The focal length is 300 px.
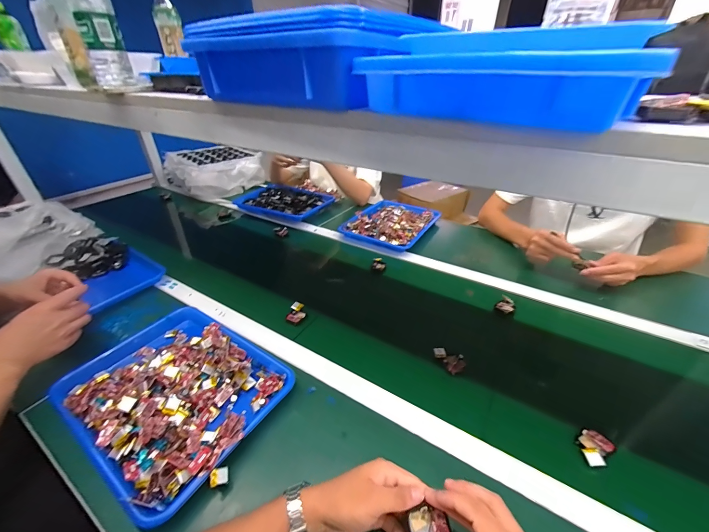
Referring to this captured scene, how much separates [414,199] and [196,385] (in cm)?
220.2

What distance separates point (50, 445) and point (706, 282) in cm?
136.1

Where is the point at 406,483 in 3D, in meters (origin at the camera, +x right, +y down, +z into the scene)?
(0.058, 0.240, 0.330)

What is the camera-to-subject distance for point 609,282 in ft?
2.25

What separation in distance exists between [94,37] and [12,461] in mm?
703

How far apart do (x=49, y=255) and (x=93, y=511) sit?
622mm

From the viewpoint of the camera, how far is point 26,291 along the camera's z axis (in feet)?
1.83

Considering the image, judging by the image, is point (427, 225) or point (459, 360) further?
point (427, 225)

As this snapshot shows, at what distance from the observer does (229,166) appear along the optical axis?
1217mm

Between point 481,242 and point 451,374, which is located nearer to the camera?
point 451,374

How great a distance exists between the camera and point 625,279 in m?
0.67

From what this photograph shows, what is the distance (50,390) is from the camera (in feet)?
1.59

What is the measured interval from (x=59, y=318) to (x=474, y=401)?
2.259 feet

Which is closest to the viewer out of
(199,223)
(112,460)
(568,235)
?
(112,460)

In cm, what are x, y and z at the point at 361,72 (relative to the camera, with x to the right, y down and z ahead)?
(0.6, -17.6, 27.1)

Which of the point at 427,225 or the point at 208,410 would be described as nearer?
the point at 208,410

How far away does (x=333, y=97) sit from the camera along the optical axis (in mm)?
299

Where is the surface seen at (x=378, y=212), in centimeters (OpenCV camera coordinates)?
(8.3, -18.6, 104.0)

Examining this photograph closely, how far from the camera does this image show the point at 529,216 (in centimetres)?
102.1

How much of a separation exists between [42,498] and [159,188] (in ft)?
3.79

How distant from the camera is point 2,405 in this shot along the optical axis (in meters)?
0.45

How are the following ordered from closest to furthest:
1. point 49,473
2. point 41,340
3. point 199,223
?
point 41,340, point 49,473, point 199,223

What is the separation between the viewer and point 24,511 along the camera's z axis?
0.48 meters
